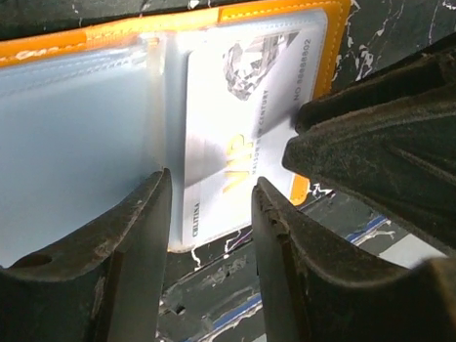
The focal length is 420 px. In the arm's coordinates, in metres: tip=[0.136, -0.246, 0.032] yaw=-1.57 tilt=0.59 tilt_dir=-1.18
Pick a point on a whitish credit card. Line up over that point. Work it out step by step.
Whitish credit card: pixel (238, 116)
Going straight down, the gripper lands at: (198, 168)
Gap right in the image ≈ 0.017 m
Gap up in the image ≈ 0.017 m
Image right, in the arm's axes = (cos(yaw), sin(yaw)) = (cos(-1.57), sin(-1.57)) = (0.001, -1.000)
Image up, in the arm's axes = (-sin(yaw), cos(yaw)) = (1.000, 0.001)
Move = gap right · image right + gap up · image up = 0.017 · (0.001, -1.000) + 0.017 · (1.000, 0.001) = (0.017, -0.017) m
Goal = tip + move = (0.136, -0.246) + (0.017, -0.017) = (0.153, -0.263) m
Distance to move = √(0.017² + (-0.017)²) = 0.024 m
Lined up before moving (within 0.02 m)? 0.024 ≥ 0.02, so no
